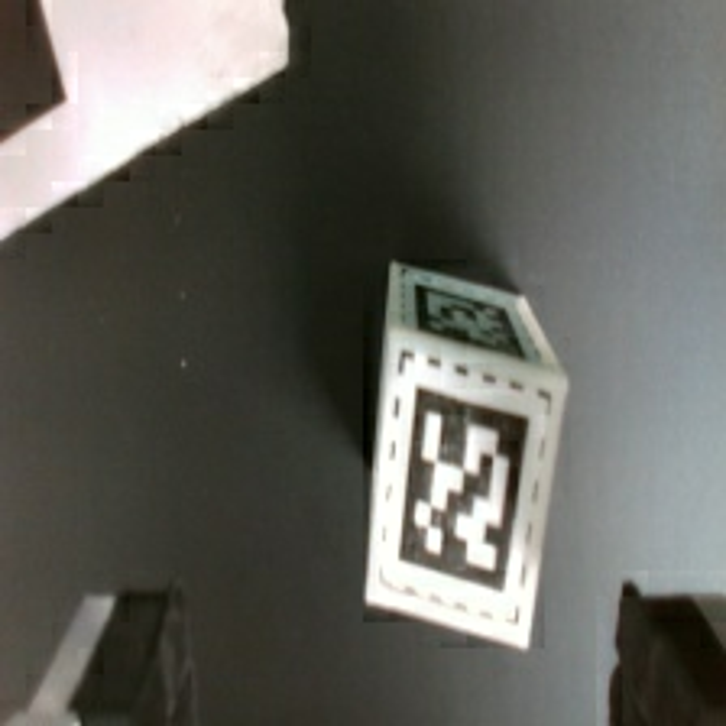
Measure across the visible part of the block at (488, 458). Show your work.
Physical size ~ 3.1 cm
Opposite edges: (377, 448), (551, 464)
Size in the image = sqrt((551 - 377)**2 + (464 - 448)**2) = 175 px
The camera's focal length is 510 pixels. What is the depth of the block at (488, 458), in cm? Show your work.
Distance = focal length * physical size / size in the image = 510 * 3.1 / 175 = 9.0 cm
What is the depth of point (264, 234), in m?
0.117
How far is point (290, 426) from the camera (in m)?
0.125
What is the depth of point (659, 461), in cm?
12.1
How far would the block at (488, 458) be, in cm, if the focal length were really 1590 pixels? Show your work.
Distance = focal length * physical size / size in the image = 1590 * 3.1 / 175 = 28.2 cm
